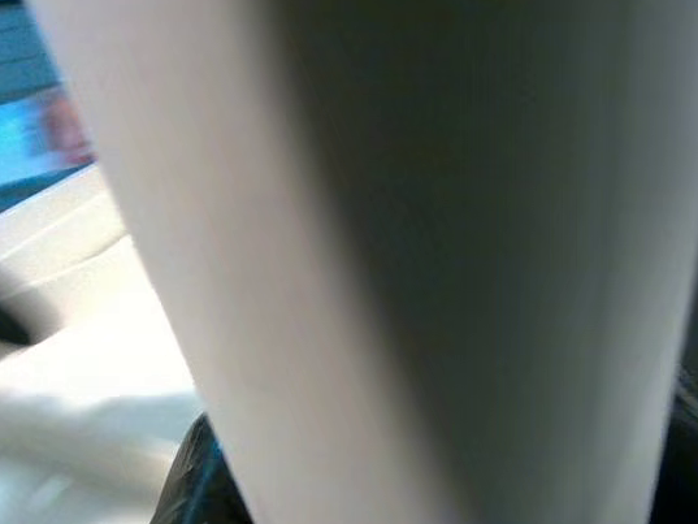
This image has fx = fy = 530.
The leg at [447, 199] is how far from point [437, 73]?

10 millimeters

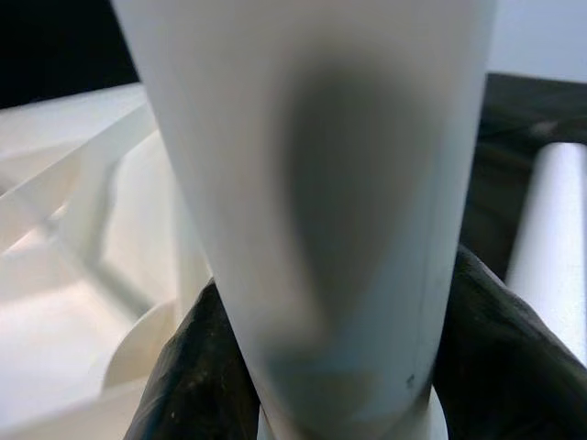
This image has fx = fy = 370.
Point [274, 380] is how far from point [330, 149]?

40 millimeters

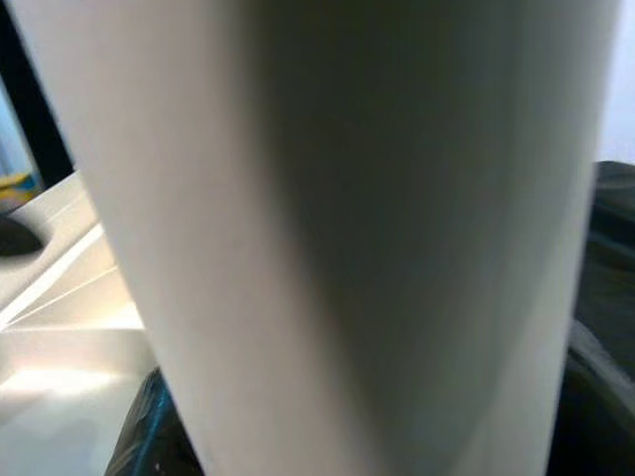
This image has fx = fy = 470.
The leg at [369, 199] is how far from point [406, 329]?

18 millimeters

